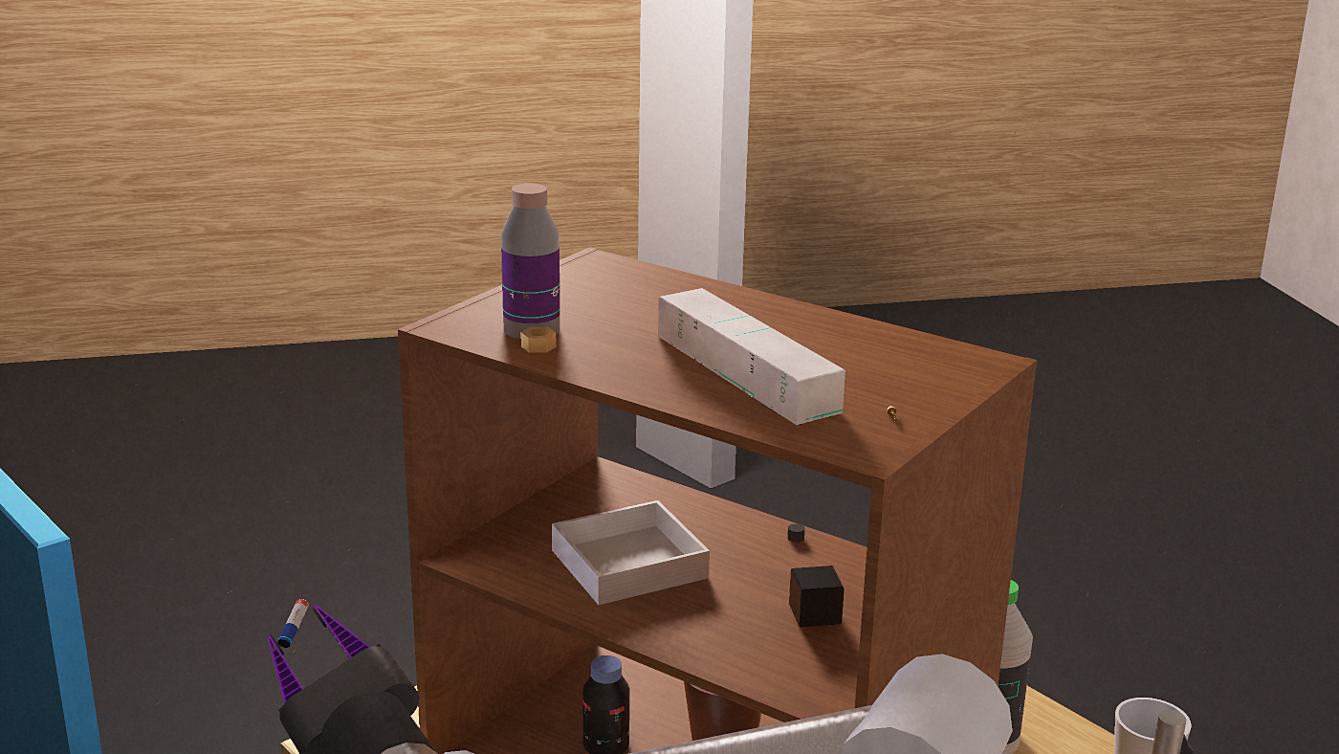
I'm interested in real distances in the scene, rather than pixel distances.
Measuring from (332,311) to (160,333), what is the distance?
503 mm

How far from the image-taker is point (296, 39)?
4.505m

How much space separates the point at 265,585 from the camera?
3580mm

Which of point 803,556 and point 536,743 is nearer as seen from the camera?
point 803,556

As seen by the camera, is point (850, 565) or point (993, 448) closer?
point (993, 448)

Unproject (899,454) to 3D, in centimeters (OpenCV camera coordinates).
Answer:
(17.0, 5.8, 118.9)

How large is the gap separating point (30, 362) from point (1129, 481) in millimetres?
3114

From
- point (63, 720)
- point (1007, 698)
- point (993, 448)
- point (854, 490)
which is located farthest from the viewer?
point (854, 490)

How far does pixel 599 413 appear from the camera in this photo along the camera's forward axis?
4.435 m

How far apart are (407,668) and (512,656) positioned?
171.3cm

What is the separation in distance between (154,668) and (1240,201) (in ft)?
12.611

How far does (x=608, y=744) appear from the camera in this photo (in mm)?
1587

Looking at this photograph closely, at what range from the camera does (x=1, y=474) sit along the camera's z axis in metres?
2.445

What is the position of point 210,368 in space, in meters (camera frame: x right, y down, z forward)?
(-1.333, -0.024, 4.670)

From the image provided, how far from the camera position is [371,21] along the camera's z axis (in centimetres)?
453.1

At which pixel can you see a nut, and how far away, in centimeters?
(537, 340), 134.9 centimeters

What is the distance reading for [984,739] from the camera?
1.018m

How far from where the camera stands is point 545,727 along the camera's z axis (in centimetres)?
163.7
